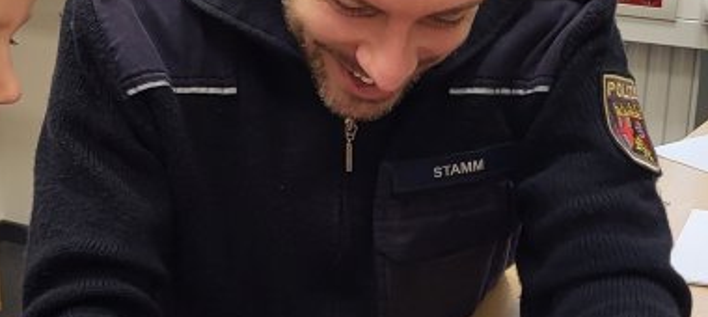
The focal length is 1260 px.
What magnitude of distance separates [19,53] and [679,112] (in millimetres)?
1633

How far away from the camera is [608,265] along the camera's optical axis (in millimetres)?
1165

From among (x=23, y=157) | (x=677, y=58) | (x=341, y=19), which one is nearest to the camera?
(x=341, y=19)

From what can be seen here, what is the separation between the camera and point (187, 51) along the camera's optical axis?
1.21m

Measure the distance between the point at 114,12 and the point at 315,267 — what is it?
32cm

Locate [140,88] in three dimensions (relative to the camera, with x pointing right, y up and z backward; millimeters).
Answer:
(-201, 66, -1175)

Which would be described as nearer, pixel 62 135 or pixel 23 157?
pixel 62 135

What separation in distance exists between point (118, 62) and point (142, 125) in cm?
6

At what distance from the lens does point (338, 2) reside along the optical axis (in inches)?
43.3

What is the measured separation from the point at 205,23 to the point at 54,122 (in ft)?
0.57

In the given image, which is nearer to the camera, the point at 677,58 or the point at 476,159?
the point at 476,159

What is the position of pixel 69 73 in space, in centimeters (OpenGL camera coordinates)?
(-27, 8, -119)

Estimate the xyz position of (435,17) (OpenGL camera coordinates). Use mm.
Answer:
(69, 120, -1091)

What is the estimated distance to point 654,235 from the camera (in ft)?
3.93

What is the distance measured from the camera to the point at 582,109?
1.23 meters

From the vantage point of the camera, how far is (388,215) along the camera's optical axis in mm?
1230

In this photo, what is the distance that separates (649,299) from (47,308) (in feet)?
1.74

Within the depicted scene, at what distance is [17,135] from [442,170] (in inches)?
89.7

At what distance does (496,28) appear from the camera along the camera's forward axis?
1252mm

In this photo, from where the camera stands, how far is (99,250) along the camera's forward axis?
43.4 inches

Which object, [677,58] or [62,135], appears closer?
[62,135]

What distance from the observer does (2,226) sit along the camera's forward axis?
3.40 meters

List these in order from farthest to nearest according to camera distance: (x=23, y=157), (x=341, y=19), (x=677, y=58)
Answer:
(x=23, y=157) → (x=677, y=58) → (x=341, y=19)
